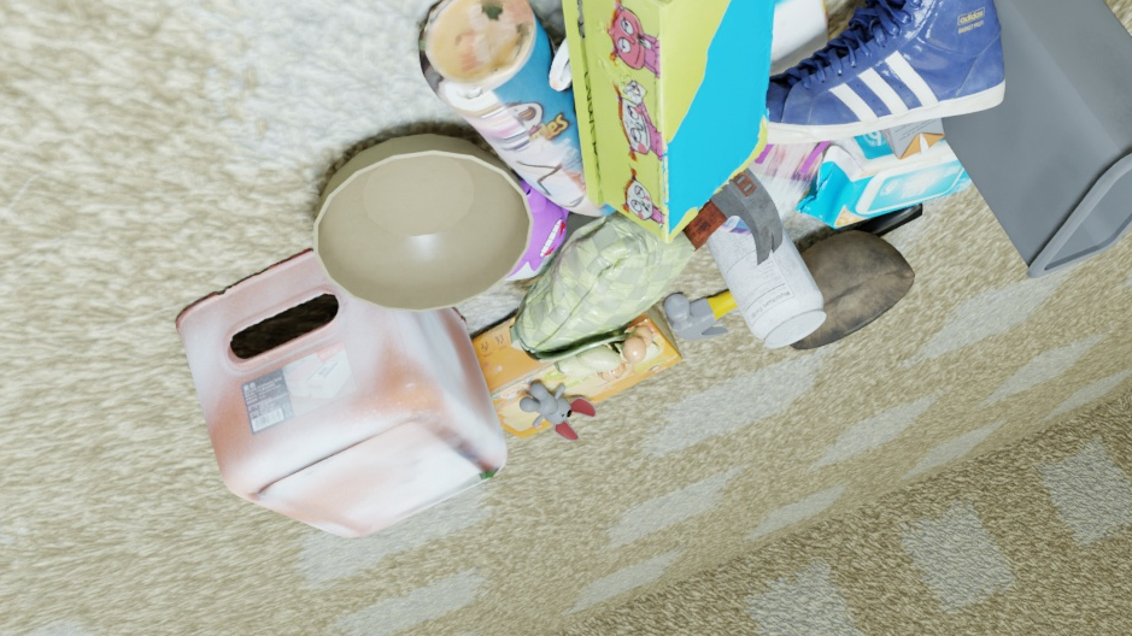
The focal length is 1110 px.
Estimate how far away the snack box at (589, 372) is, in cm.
112.1
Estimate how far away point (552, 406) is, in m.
1.069
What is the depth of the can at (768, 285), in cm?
109.4
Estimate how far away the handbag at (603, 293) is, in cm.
94.8
